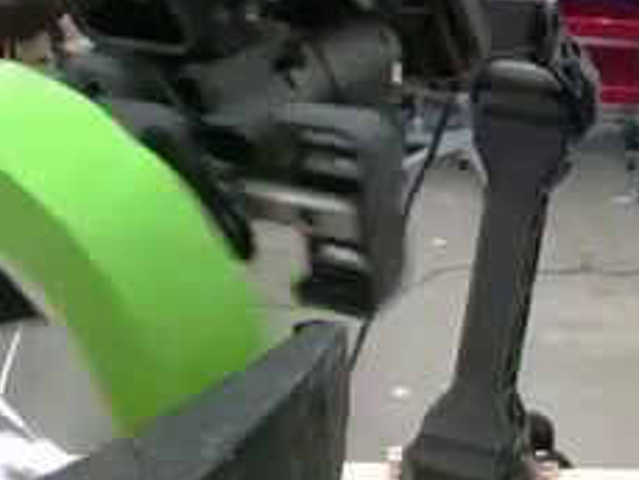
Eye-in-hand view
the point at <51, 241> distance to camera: 15.9 cm
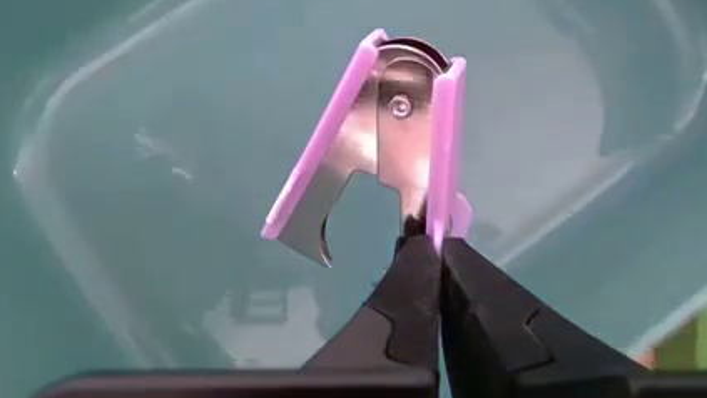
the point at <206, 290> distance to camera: 18.9 cm
